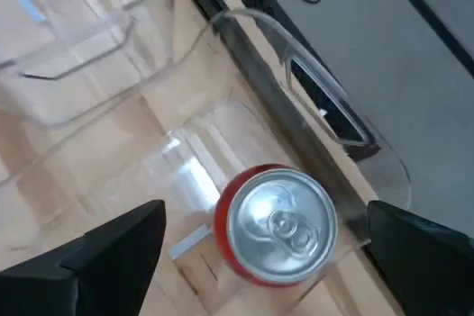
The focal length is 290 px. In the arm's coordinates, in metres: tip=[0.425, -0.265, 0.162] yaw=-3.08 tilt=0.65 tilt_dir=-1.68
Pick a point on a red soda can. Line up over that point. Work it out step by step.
Red soda can: at (275, 226)
Where the gripper would land: (254, 220)
Gap right in the image ≈ 0.010 m
Gap up in the image ≈ -0.003 m
Image right, in the arm's axes = (cos(yaw), sin(yaw)) = (cos(-3.08), sin(-3.08)) = (-0.998, -0.062)
Image up, in the arm's axes = (-sin(yaw), cos(yaw)) = (0.062, -0.998)
Move = gap right × image right + gap up × image up = 0.010 × (-0.998, -0.062) + (-0.003) × (0.062, -0.998) = (-0.010, 0.002) m
New position = tip + move = (0.425, -0.265) + (-0.010, 0.002) = (0.415, -0.263) m
Length of the move = √((-0.010)² + 0.002²) = 0.010 m
Lined up before the move (within 0.02 m)? 0.010 < 0.02, so yes
